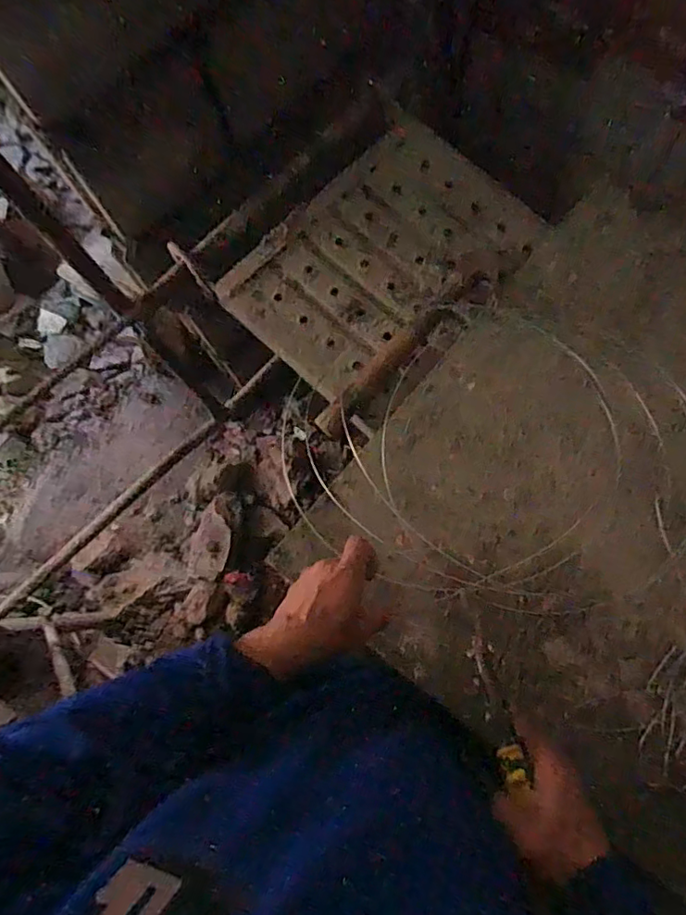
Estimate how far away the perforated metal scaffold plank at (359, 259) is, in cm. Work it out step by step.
Edges: (269, 349), (482, 172)
Real span: about 38.4 cm
Span in the image = sqrt((482 - 269)^2 + (349 - 172)^2) = 277 px
Focal length: about 550 px
Depth = focal length * real span / span in the image = 550 * 38.4 / 277 = 76.2 cm
